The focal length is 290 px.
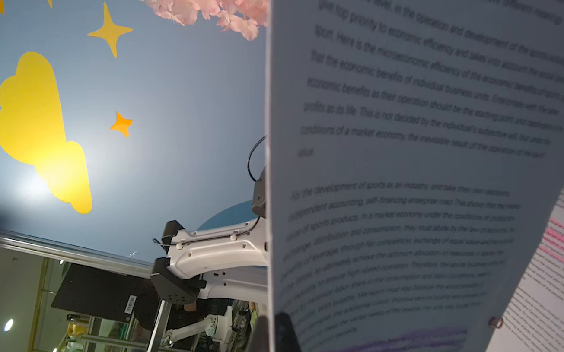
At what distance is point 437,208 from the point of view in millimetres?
118

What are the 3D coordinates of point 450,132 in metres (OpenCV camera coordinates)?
(0.061, -0.015, 0.109)

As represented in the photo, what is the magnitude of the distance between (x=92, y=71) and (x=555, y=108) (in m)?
0.831

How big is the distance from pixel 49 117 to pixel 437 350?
0.884 meters

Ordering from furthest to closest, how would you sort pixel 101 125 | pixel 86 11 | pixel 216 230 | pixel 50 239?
pixel 50 239 > pixel 101 125 > pixel 86 11 > pixel 216 230

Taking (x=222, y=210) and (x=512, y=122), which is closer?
(x=512, y=122)

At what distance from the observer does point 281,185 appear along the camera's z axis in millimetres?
81

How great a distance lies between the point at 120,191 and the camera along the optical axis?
31.00 inches

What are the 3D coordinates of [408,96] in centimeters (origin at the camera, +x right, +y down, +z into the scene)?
(4.1, -2.4, 9.7)

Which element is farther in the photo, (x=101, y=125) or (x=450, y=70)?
(x=101, y=125)

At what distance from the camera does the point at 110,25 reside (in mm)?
660

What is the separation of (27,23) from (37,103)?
0.553 feet

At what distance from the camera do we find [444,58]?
3.86 inches

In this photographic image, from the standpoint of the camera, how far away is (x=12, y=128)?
2.255 ft

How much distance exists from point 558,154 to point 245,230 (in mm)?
352

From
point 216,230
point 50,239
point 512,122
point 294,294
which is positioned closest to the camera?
point 294,294

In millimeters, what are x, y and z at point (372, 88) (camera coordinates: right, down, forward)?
(27, -25, 90)

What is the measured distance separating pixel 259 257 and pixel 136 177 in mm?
530

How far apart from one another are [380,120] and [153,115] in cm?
75.6

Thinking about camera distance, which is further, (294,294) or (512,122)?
(512,122)

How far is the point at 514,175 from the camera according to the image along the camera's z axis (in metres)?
0.128

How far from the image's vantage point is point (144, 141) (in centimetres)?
75.8

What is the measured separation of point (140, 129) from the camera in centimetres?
74.7
